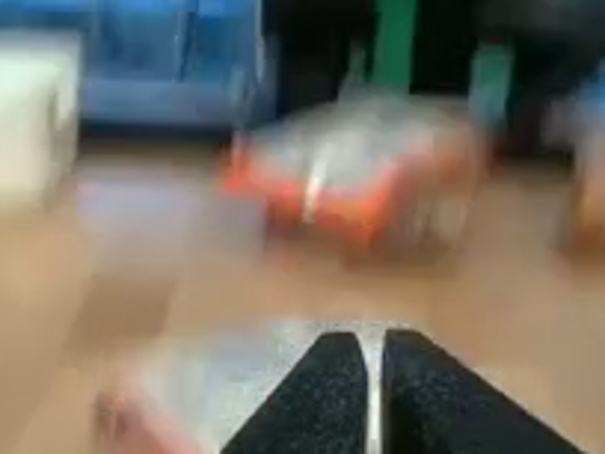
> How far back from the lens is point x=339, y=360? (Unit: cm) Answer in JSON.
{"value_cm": 9.8}
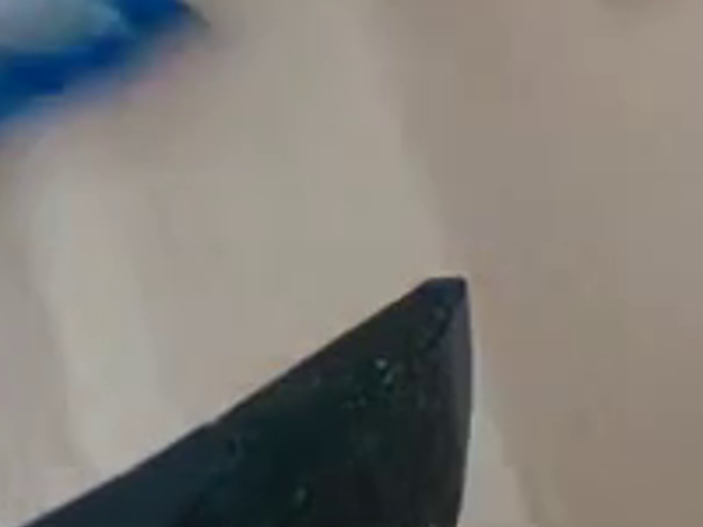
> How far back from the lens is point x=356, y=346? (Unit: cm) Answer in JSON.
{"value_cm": 9.1}
